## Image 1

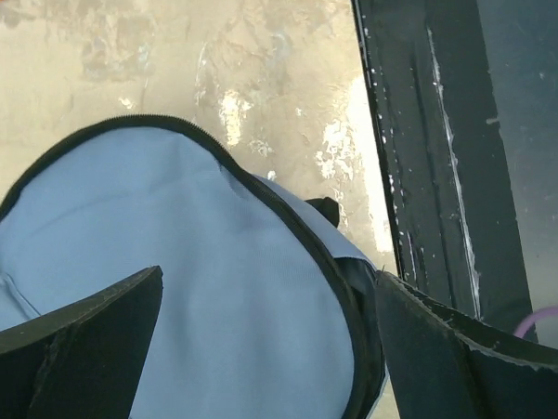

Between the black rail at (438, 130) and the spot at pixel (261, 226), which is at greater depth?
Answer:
black rail at (438, 130)
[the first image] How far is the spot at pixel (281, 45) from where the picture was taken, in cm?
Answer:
37.9
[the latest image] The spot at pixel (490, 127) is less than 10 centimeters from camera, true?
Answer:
no
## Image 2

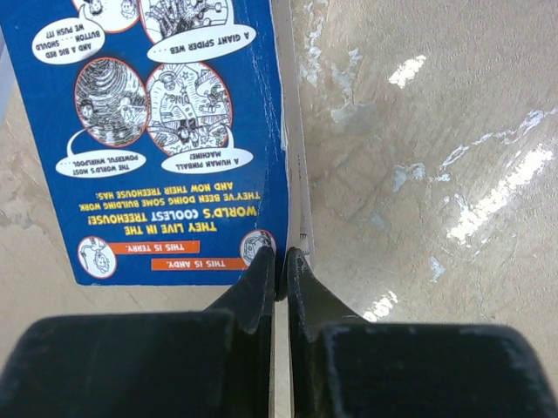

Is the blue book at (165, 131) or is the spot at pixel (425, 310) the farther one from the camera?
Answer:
spot at pixel (425, 310)
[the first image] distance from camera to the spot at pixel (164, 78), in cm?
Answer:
38.8
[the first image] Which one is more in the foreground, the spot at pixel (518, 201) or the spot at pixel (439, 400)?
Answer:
spot at pixel (439, 400)
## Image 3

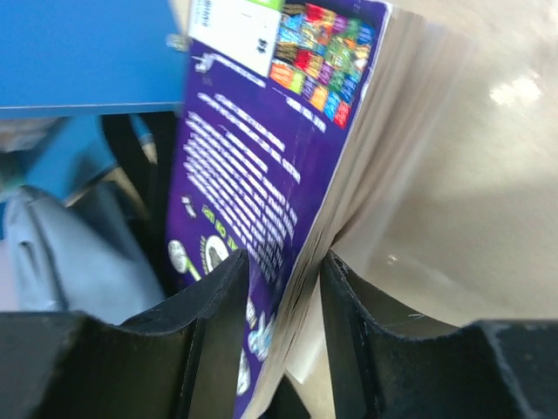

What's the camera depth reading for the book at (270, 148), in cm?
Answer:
13.8
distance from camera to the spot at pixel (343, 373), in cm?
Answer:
8.7
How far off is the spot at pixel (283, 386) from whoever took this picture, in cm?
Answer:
22.7
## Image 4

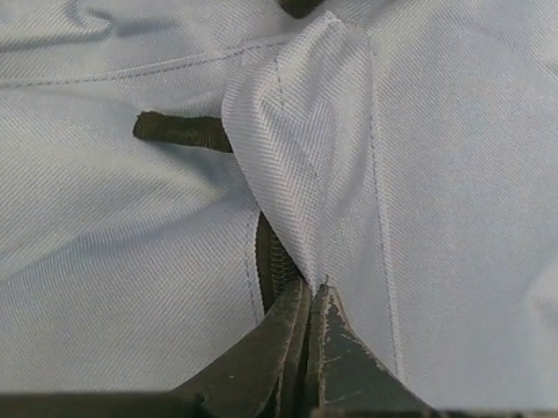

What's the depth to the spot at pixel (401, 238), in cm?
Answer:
20.1
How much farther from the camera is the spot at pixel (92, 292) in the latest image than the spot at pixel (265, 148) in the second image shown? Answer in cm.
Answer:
4.9
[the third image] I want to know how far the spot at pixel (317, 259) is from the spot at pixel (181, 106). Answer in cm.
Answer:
12.1
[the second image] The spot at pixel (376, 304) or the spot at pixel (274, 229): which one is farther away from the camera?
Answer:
spot at pixel (376, 304)
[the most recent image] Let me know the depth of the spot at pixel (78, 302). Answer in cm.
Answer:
19.3
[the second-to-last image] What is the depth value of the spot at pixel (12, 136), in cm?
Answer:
32.8
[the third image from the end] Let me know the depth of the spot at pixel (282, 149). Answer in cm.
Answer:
14.4
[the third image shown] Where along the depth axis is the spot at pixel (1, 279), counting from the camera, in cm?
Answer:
55.1
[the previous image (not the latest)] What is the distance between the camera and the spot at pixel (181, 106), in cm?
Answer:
19.4
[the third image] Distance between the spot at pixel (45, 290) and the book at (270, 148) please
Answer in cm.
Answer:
19.4
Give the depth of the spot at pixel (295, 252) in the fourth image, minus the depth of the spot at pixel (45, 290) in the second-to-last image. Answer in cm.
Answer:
-7.8
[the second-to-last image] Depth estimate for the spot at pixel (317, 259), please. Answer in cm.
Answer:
13.9
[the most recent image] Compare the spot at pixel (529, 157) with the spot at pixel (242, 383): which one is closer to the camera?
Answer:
spot at pixel (242, 383)
